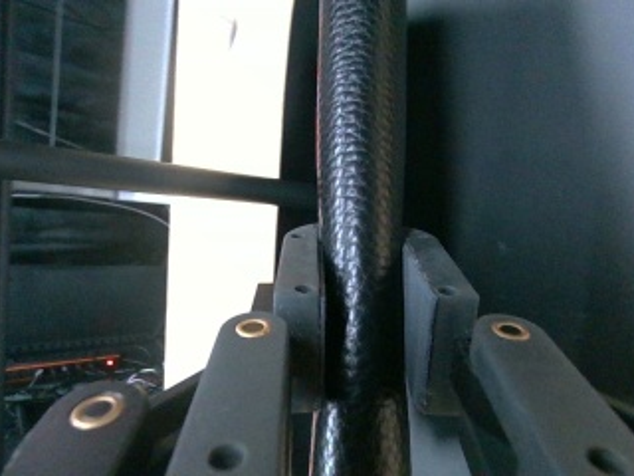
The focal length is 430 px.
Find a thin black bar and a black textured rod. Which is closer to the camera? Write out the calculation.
Thin black bar: pixel (92, 171), depth ≈ 13.9 cm
Black textured rod: pixel (361, 149), depth ≈ 10.0 cm
Compare the depths: 10.0 < 13.9
Closer: black textured rod
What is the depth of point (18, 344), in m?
1.441
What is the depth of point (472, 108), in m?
0.161
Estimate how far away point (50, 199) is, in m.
1.474
